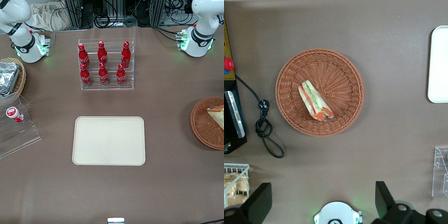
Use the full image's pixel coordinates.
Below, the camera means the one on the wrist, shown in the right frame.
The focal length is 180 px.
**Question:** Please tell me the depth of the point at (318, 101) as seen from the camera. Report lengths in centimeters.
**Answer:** About 56.3 cm from the camera.

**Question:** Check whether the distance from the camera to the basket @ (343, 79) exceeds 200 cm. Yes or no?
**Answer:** no

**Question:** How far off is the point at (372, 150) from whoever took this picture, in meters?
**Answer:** It's about 0.691 m away.

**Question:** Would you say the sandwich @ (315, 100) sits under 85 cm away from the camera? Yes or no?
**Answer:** yes

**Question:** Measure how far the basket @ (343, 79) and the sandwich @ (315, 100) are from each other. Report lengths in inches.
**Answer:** That's roughly 5.4 in.

